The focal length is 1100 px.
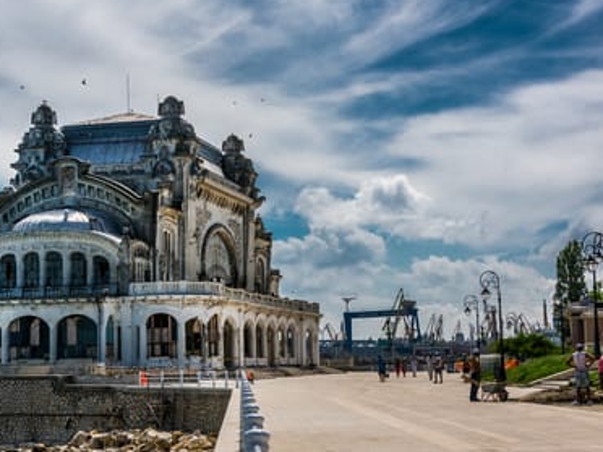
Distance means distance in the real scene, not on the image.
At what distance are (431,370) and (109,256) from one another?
21.4 meters

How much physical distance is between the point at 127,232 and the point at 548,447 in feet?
186

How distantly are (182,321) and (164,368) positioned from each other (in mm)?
3613

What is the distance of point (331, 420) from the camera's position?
26169 millimetres

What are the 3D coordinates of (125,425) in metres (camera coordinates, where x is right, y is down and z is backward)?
(-7.70, 8.73, -48.00)

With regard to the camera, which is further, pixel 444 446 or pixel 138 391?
pixel 138 391

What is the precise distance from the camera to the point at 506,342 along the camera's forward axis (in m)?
68.5

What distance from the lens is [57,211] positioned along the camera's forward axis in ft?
241

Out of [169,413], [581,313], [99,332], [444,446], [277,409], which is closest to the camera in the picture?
[444,446]

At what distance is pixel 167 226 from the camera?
75156 mm

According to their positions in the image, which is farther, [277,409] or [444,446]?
[277,409]

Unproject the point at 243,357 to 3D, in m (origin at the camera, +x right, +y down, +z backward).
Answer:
(-3.99, 9.09, -76.19)

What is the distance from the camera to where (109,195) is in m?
75.1

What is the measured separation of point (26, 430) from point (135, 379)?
553cm

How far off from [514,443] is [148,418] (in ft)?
99.8

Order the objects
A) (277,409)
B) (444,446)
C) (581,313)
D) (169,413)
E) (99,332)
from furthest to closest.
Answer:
(99,332), (581,313), (169,413), (277,409), (444,446)

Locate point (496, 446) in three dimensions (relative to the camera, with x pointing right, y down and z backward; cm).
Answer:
(315, 356, -1792)

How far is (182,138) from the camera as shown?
7791 cm

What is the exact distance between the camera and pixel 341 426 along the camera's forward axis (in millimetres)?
23875

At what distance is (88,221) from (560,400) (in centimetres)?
4458

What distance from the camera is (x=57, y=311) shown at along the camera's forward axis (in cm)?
6901

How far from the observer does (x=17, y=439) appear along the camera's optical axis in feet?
168
